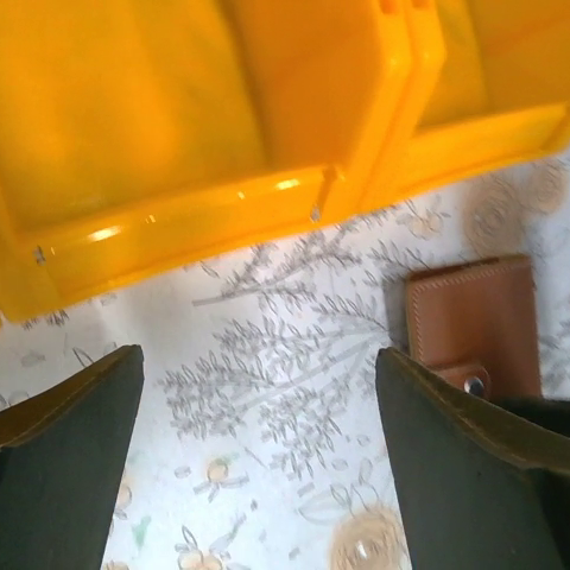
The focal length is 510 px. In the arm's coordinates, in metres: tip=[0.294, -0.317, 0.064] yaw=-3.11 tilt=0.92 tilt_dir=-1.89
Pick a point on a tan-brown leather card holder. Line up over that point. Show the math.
Tan-brown leather card holder: at (473, 315)
Going straight down, the gripper lands at: (203, 335)
Error right in the image ≈ 0.121 m
Error up in the image ≈ 0.005 m
Image right, in the arm's axes = (cos(yaw), sin(yaw)) = (cos(-3.11), sin(-3.11)) = (-1.000, -0.032)
Image up, in the arm's axes = (-sin(yaw), cos(yaw)) = (0.032, -1.000)
Move = error right × image right + error up × image up = 0.121 × (-1.000, -0.032) + 0.005 × (0.032, -1.000) = (-0.121, -0.009) m
Target = tip + move = (0.294, -0.317) + (-0.121, -0.009) = (0.173, -0.326) m
Distance to move = √((-0.121)² + (-0.009)²) = 0.121 m
Lined up already (within 0.02 m)? 0.121 ≥ 0.02, so no
